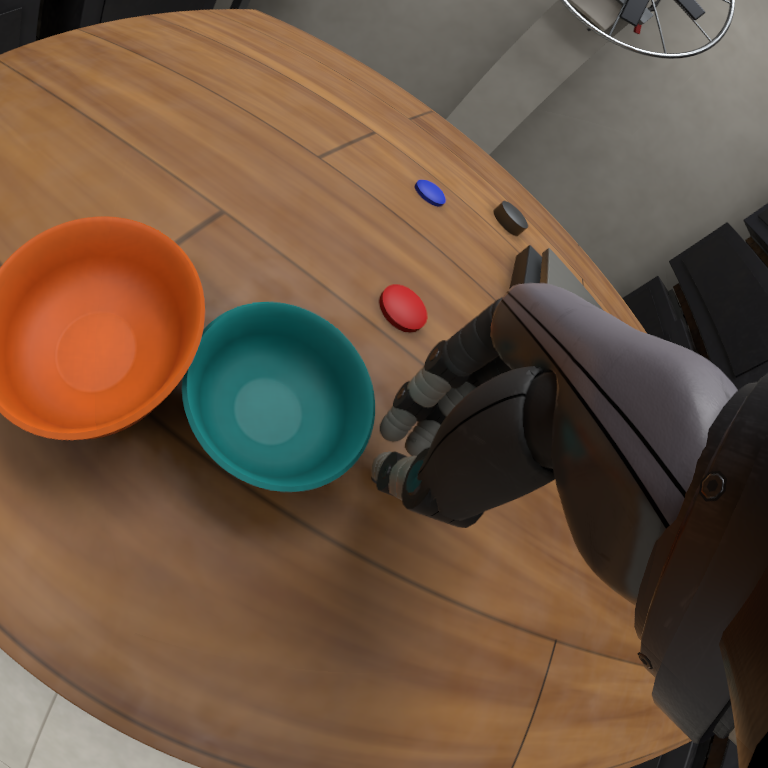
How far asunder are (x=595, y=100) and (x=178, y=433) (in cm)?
260.2

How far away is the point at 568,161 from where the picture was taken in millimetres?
1881

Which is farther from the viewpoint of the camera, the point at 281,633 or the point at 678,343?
the point at 678,343

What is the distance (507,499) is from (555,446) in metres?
0.027

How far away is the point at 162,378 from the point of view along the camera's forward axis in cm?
13.9

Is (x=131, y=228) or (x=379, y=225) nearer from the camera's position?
(x=131, y=228)

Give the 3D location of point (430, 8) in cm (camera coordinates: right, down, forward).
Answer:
(28.7, -232.0, 141.5)

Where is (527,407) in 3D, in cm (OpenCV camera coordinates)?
(3.1, 0.5, 7.4)

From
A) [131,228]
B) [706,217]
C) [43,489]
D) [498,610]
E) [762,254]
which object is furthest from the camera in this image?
[706,217]

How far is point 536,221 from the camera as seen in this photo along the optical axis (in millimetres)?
518

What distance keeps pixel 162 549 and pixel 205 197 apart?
215 millimetres

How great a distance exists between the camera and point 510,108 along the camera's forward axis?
1.498 metres

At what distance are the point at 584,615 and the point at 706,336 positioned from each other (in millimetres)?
1750

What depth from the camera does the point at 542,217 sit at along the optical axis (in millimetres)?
549

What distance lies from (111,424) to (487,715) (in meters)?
0.261

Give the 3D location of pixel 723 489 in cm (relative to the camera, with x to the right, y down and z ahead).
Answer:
(4.1, 1.3, 3.0)

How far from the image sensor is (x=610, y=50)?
1.216 metres

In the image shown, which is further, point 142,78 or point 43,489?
point 142,78

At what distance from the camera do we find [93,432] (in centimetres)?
9.6

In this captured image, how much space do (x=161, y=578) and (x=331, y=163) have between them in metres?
0.336

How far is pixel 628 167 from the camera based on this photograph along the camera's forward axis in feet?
5.622

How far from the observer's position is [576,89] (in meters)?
1.507

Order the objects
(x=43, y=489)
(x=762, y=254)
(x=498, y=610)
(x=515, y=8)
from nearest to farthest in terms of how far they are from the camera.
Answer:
(x=43, y=489) < (x=498, y=610) < (x=762, y=254) < (x=515, y=8)
